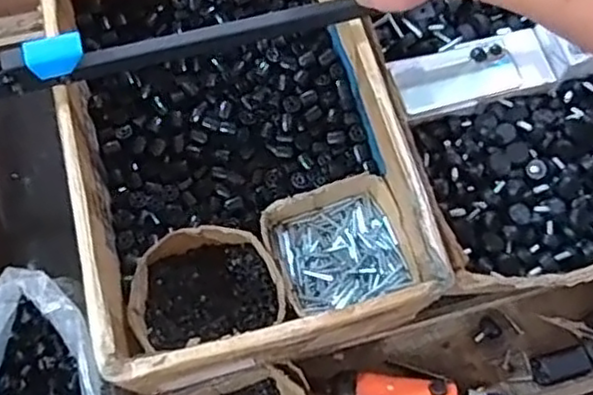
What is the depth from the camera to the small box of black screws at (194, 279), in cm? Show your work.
Opposite edges: (126, 309), (279, 270)
Actual size parallel to the image plane ≈ 17.7 cm
Size in the image = √((279 − 126)² + (309 − 270)²) = 158 px
Focal length ≈ 680 px
Distance from the camera = focal length × actual size ÷ size in the image = 680 × 17.7 ÷ 158 = 76.2 cm
